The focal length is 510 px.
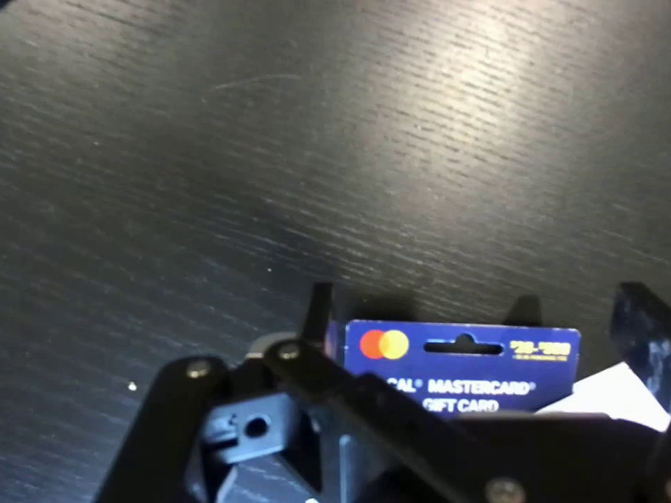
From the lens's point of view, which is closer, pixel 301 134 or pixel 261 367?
pixel 261 367

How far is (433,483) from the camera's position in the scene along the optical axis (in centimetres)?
7.1

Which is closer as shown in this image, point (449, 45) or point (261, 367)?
point (261, 367)

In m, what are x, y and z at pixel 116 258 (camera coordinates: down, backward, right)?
(0.003, -0.199, -0.081)

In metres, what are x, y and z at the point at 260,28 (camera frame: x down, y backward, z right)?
(-0.081, -0.190, -0.027)

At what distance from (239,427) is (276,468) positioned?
10.3 cm

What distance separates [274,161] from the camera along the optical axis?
19.5 centimetres

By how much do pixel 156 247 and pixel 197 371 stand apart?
10.1 cm

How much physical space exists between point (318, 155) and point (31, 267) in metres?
0.113

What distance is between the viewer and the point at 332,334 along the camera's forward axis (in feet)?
0.453

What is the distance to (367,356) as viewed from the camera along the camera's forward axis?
7.72 inches

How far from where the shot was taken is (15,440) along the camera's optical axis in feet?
0.678

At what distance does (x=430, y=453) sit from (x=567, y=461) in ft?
0.084

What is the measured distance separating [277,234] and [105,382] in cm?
8.6

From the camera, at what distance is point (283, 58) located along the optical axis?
0.191 meters

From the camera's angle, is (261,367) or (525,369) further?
(525,369)

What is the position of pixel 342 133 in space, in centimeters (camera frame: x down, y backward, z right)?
(-4.5, -19.3, 0.3)

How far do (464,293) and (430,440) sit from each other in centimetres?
12.5

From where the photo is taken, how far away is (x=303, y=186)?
19.6cm

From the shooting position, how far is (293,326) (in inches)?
7.92

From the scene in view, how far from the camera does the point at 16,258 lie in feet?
0.655
